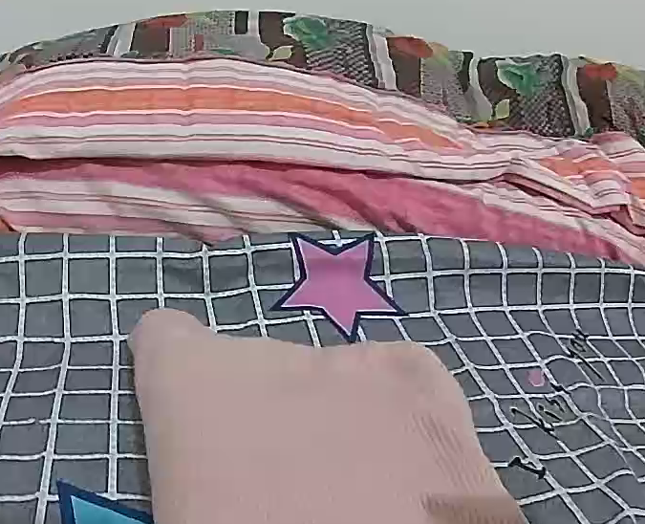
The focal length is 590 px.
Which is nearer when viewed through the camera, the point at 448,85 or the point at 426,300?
the point at 426,300

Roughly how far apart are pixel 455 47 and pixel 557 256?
0.335 m

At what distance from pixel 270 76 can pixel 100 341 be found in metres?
0.327

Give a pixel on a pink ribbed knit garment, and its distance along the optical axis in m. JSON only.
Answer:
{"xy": [304, 482], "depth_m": 0.280}

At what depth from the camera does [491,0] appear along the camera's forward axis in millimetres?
742

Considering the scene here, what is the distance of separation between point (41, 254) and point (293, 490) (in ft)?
1.104

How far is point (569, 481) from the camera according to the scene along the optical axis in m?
0.375

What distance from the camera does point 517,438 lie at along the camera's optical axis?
0.417 metres

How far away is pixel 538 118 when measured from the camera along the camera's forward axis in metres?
0.729

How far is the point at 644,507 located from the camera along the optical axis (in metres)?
0.353

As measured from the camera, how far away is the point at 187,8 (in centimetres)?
69.8

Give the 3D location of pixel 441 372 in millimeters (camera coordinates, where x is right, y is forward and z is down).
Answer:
(84, 402, 73)

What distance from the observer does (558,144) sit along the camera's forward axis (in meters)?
0.710

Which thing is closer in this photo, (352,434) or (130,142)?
(352,434)

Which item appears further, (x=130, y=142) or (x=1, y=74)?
(x=1, y=74)

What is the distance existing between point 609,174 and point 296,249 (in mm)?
400

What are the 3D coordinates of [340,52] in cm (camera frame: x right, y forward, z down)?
(3.0, 68.2, -25.6)

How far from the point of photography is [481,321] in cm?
56.1
